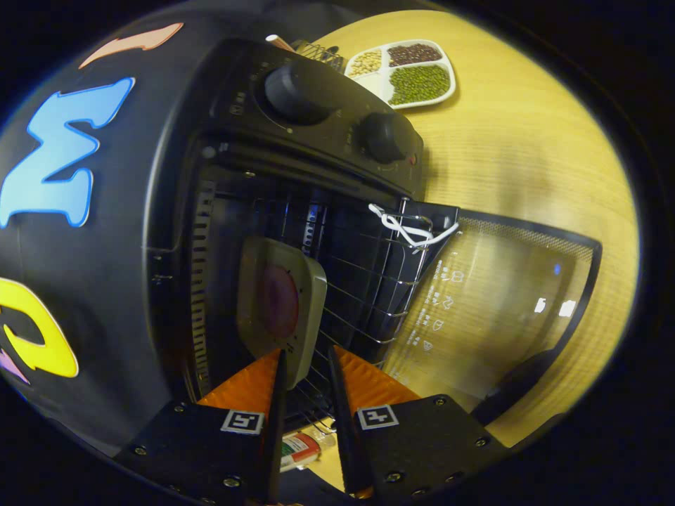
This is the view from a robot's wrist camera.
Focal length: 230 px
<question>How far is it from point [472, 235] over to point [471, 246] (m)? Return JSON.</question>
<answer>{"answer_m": 0.010}</answer>
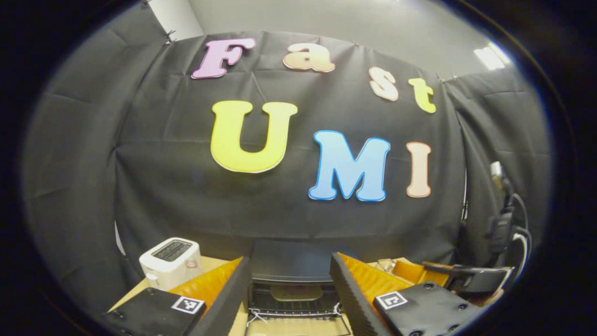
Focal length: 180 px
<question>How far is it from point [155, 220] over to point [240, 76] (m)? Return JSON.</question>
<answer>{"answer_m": 0.848}</answer>
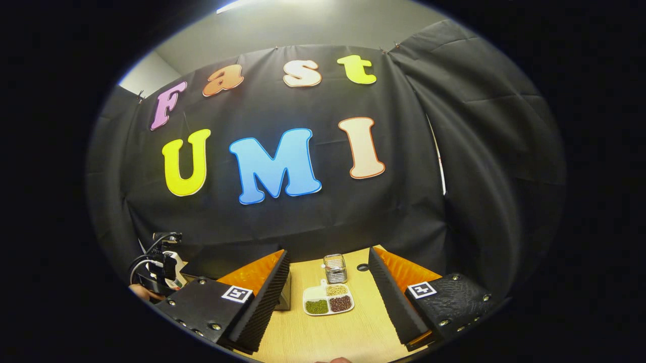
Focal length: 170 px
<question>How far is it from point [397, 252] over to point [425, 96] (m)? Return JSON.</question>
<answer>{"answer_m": 0.941}</answer>
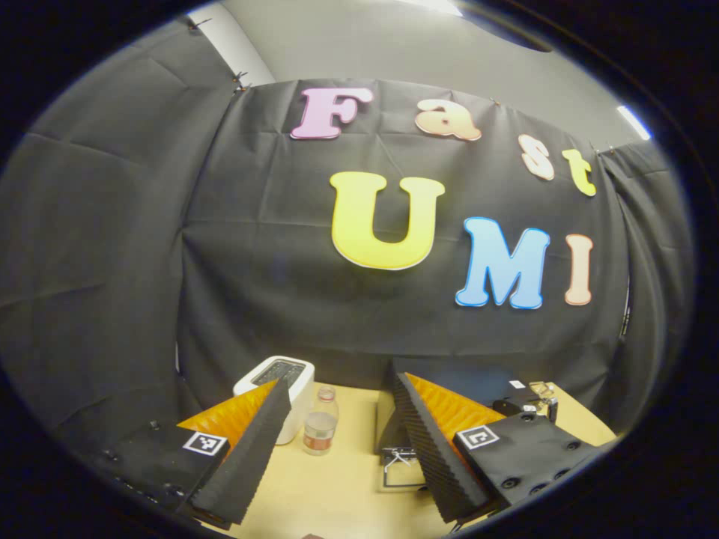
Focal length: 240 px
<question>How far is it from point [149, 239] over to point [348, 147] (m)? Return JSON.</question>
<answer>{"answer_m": 0.709}</answer>
